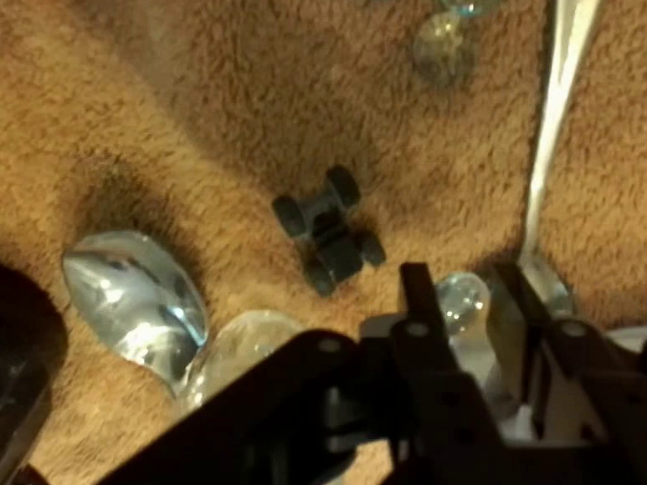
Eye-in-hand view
Estimate how far from the lens the silver spoon at pixel [563, 61] is.
(1) 17.6 cm (2) 11.8 cm

1

If I'm looking through this camera, how far away is the spot at pixel [521, 98]?
(1) 38.9 cm (2) 18.3 cm

2

Of the spot at pixel [102, 396] and the spot at pixel [79, 71], is the latter farther from the camera?
(1) Yes (2) No

2

For this image, determine the depth of the small dark wheeled toy at pixel [333, 229].
(1) 61.6 cm (2) 34.4 cm (3) 19.2 cm

3

Measured from the camera, is the spot at pixel [393, 191] farther than the spot at pixel [129, 426]?
(1) Yes (2) No

2

How far into the scene is the spot at pixel [598, 335], counting from the camera?
(1) 18.7 cm (2) 12.5 cm

2

Given 30 cm, is the spot at pixel [194, 272] nearer the camera than that?
(1) Yes (2) No

1

How much distance lies between the silver spoon at pixel [563, 61] and the small dark wheeled toy at pixel [333, 229], point to point?
(1) 4.1 cm (2) 8.4 cm (3) 12.1 cm (4) 5.8 cm

2

